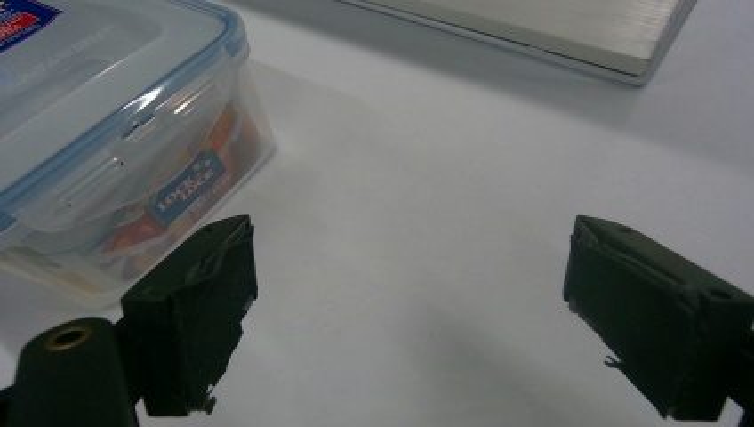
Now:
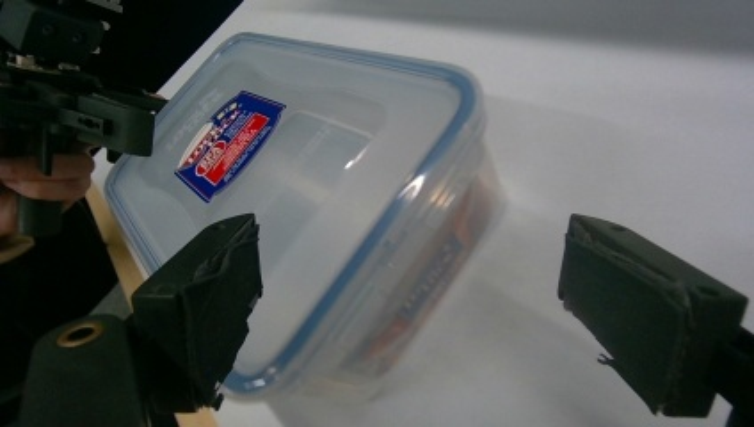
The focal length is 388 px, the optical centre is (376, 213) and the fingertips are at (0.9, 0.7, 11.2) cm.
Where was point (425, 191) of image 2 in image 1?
[171, 91]
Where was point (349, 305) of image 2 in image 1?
[79, 166]
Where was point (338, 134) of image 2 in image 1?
[112, 40]
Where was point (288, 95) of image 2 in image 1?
[69, 5]
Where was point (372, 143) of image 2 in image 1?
[138, 52]
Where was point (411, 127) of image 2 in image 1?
[175, 44]
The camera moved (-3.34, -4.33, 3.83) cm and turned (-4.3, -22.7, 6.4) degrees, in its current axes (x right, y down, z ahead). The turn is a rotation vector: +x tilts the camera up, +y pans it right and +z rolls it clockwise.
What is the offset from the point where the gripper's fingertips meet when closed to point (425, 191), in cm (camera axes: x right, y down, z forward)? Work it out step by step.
Same point in image 1: (171, 91)
Lens distortion: small
With the camera's turn undone = (171, 91) rotated by (4.3, 22.7, -6.4) degrees = (326, 88)
Disparity in y = 88 - 191 = -103 px
Pixels from centre = 88 - 213 = -125 px
Depth = (focal length * move down - pixels from centre * move ahead) / disparity = (388 * (-4.33) - (-125) * 3.83) / (-103) = (-1680.04 - (-478.75)) / (-103) = -1201.29 / (-103) = 11.7 cm
Right of the camera = (x - centre x) * depth / focal length = (425 - 376) * 11.7 / 388 = 1.5 cm
Down from the camera = (y - centre y) * depth / focal length = (191 - 213) * 11.7 / 388 = -0.7 cm
From the fingertips = (right, down, depth) - fingertips = (1.5, -0.7, 11.7) - (0.9, 0.7, 11.2) = (0.6, -1.4, 0.5) cm
Would the fingertips close on that exact spot? maybe
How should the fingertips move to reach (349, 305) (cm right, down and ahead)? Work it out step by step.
Same point in image 1: (79, 166)
Lens distortion: small
With the camera's turn undone = (79, 166) rotated by (4.3, 22.7, -6.4) degrees = (268, 167)
Disparity in y = 167 - 305 = -138 px
Pixels from centre = 167 - 213 = -46 px
Depth = (focal length * move down - pixels from centre * move ahead) / disparity = (388 * (-4.33) - (-46) * 3.83) / (-138) = (-1680.04 - (-176.18)) / (-138) = -1503.86 / (-138) = 10.9 cm
Right of the camera = (x - centre x) * depth / focal length = (349 - 376) * 10.9 / 388 = -0.8 cm
Down from the camera = (y - centre y) * depth / focal length = (305 - 213) * 10.9 / 388 = 2.6 cm
From the fingertips = (right, down, depth) - fingertips = (-0.8, 2.6, 10.9) - (0.9, 0.7, 11.2) = (-1.7, 1.9, -0.3) cm
Would the fingertips close on that exact spot? maybe
